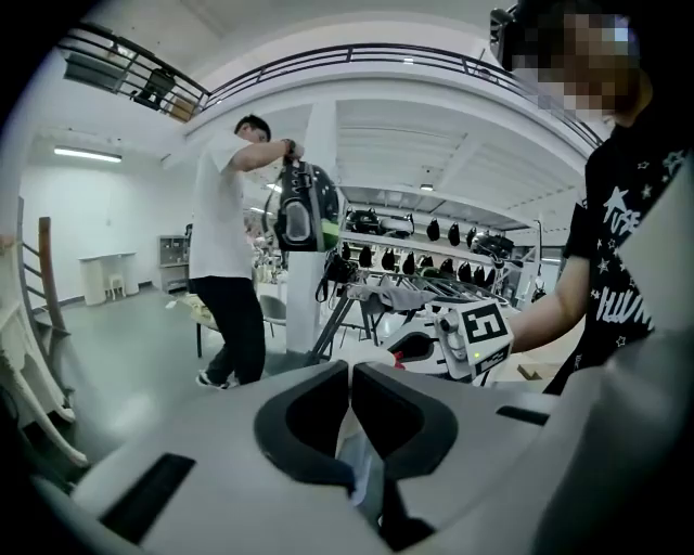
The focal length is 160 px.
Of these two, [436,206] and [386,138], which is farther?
[386,138]

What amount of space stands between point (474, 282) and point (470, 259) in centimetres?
77.5

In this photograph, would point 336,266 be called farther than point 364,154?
No

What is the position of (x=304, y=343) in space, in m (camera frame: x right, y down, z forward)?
(-0.395, 0.610, 1.449)

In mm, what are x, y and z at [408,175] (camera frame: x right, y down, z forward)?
(1148, -1920, 2639)

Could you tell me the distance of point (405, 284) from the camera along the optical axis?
0.976m

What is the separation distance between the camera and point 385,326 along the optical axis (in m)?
1.596

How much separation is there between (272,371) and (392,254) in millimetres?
1695

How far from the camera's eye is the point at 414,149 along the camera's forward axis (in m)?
1.875

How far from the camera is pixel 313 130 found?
3.621 ft

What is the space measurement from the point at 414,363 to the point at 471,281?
2051 mm

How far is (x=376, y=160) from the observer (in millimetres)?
2397

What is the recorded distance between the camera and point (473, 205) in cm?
106.1

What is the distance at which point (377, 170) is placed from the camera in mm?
2707

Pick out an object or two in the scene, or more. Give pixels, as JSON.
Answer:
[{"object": "backpack", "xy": [296, 213]}]

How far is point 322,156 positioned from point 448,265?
5.658 ft

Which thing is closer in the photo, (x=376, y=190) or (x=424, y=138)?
(x=376, y=190)

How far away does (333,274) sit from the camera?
1.386 metres
